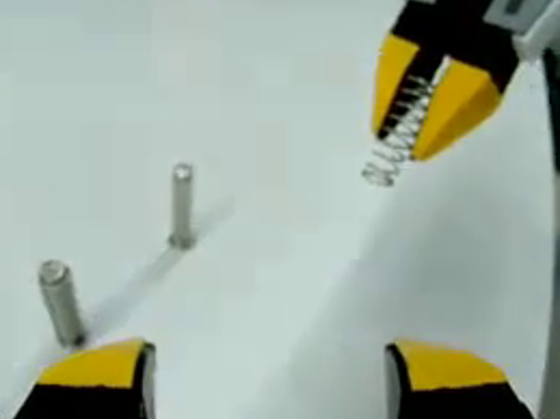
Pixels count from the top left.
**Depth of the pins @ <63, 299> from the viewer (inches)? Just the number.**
7.3

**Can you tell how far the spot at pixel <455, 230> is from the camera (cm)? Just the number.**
33.3

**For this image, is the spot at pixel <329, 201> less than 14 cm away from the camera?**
no

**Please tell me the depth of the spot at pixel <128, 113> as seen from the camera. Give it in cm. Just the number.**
38.2

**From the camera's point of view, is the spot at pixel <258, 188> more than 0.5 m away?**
no

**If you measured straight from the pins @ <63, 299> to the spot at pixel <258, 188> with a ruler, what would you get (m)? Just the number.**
0.178

